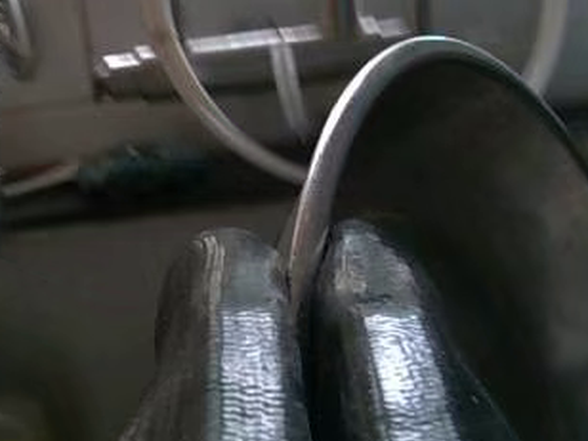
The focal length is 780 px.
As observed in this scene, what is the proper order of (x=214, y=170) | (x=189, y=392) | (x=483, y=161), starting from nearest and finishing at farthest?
(x=189, y=392), (x=483, y=161), (x=214, y=170)

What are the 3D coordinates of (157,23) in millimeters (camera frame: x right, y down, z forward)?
(-72, -103, 395)

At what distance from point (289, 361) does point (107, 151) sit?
396 millimetres

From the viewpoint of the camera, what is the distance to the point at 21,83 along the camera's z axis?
447mm

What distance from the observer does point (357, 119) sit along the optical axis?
0.115m

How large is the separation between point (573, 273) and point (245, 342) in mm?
161

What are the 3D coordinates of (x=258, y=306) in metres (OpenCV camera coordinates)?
(-0.004, 0.008, 0.075)

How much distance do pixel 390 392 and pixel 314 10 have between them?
39.9 cm

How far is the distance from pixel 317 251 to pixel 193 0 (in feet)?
1.247

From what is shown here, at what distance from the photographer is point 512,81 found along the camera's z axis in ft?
0.599

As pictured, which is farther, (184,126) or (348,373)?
(184,126)

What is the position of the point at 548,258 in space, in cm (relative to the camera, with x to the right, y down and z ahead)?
(6.7, 1.0, 20.8)

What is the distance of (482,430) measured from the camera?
6.5 centimetres

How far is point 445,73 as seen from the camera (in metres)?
0.166

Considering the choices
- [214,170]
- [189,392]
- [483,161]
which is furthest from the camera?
[214,170]

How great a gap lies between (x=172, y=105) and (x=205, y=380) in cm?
37.9

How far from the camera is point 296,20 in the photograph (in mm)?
447

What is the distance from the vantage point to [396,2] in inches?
16.96

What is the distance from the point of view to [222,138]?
399 mm

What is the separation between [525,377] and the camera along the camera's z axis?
204 mm

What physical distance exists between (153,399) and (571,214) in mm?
166

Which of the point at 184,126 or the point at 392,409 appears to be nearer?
the point at 392,409
